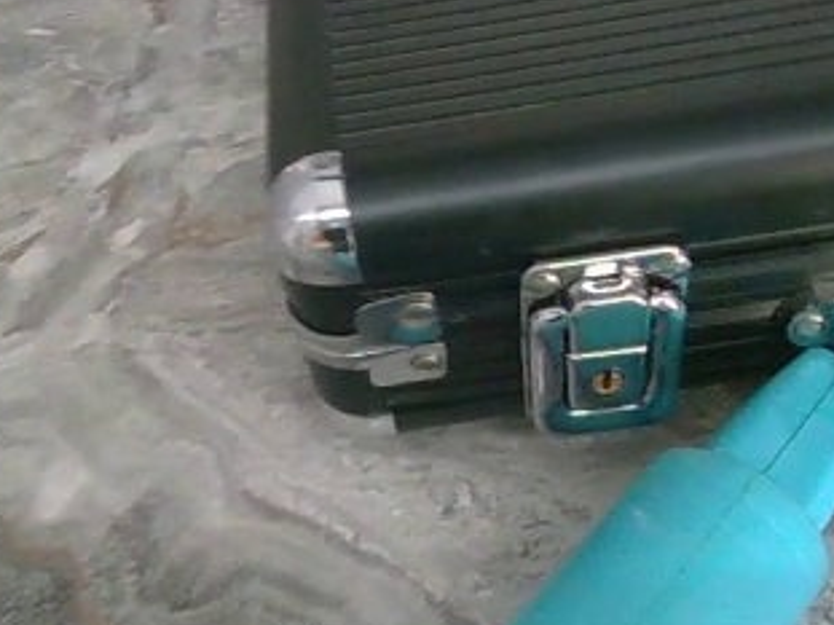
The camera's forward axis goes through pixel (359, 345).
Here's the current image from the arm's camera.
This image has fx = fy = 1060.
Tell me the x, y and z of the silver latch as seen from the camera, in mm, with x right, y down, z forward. (40, -1, 171)
